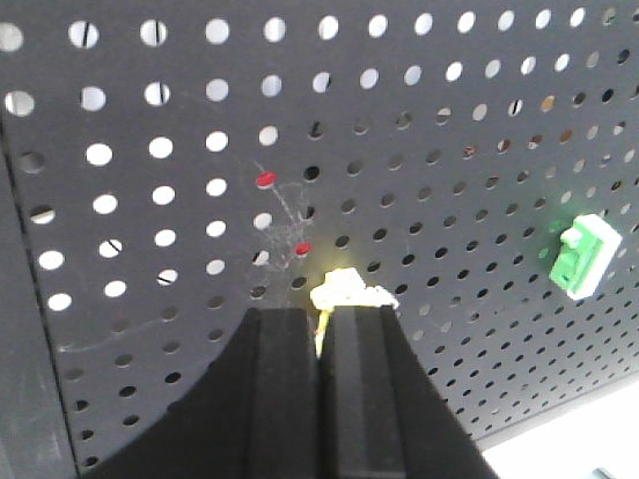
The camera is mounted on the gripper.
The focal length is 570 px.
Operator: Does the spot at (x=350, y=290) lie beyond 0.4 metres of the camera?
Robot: No.
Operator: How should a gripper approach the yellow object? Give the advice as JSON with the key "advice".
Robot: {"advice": "Move in slowly with the jaws open, close gently around it, and avoid knocking the panel behind it."}
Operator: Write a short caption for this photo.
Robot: Gripper facing a dark perforated panel
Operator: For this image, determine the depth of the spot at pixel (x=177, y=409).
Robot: 0.080 metres.
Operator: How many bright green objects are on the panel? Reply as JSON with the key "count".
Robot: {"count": 1}
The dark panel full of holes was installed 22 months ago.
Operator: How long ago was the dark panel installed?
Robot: 22 months ago
